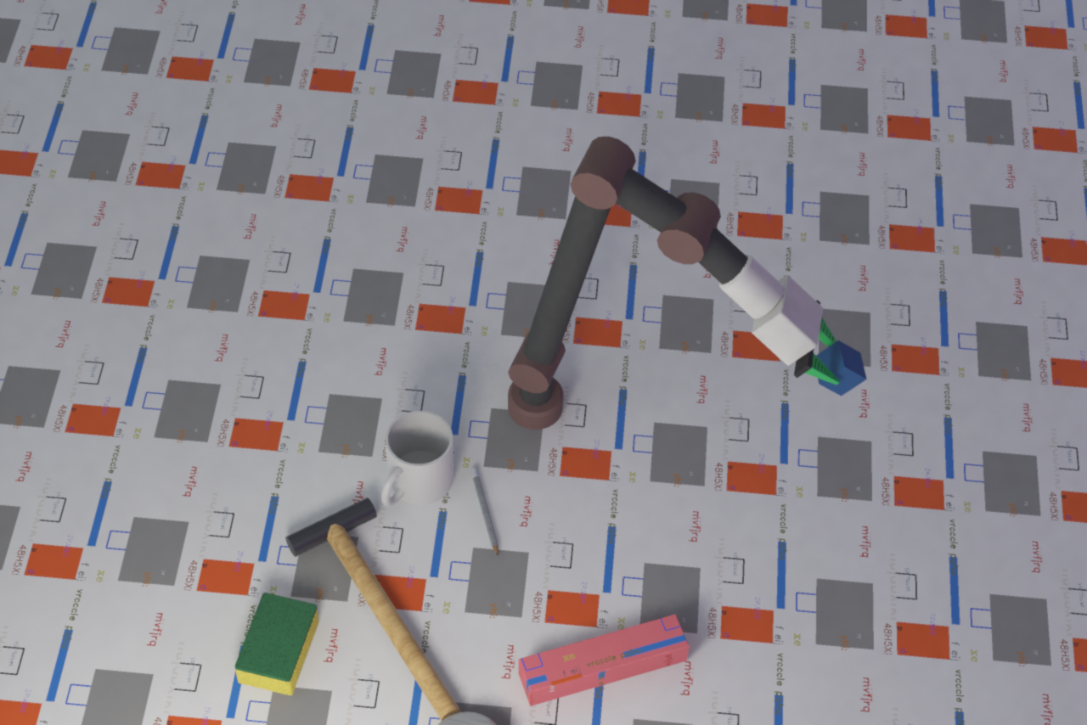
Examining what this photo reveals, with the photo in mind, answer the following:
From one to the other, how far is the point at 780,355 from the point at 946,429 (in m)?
0.427

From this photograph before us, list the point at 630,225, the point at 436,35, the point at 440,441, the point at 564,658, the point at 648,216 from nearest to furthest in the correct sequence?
the point at 648,216 < the point at 564,658 < the point at 440,441 < the point at 630,225 < the point at 436,35

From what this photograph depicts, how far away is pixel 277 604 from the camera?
2.285 metres

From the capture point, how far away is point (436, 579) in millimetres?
2355

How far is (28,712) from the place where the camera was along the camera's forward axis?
88.15 inches

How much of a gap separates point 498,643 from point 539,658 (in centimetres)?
7.1

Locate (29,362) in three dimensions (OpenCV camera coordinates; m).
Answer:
(-0.659, -0.001, 2.531)

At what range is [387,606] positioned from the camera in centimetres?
230.2

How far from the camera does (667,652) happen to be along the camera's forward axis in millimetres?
2263

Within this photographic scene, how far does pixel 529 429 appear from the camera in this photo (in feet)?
8.145

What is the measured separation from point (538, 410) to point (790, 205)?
0.513 m

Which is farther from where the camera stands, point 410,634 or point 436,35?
point 436,35

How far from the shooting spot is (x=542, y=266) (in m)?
2.646

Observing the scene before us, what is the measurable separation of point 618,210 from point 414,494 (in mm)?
547

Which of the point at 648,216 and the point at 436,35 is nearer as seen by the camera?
the point at 648,216

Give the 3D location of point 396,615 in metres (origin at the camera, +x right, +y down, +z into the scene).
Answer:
(-0.171, 0.295, 2.297)

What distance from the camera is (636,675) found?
7.492ft
